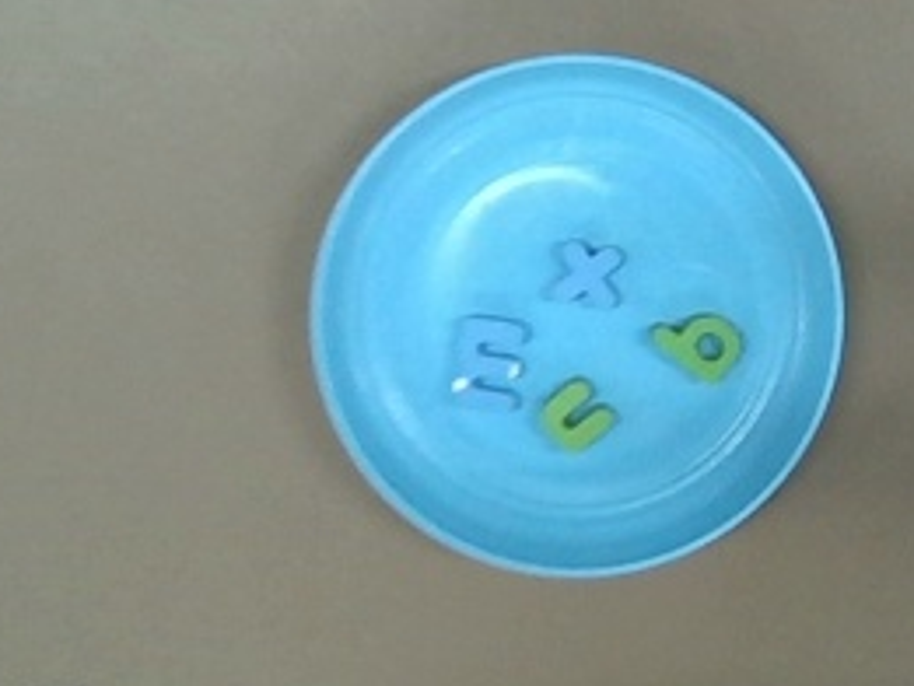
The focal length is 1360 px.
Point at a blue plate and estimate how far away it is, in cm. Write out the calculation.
Pixel: (457, 201)
Edge pixels: (309, 316), (845, 316)
Size in pixels = 845 − 309 = 536 px
Physical size ≈ 20.3 cm
Distance = focal length × physical size / size in pixels = 1360 × 20.3 / 536 = 51.5 cm
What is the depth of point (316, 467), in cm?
54.5
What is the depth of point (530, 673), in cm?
55.9
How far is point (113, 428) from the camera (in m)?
0.541
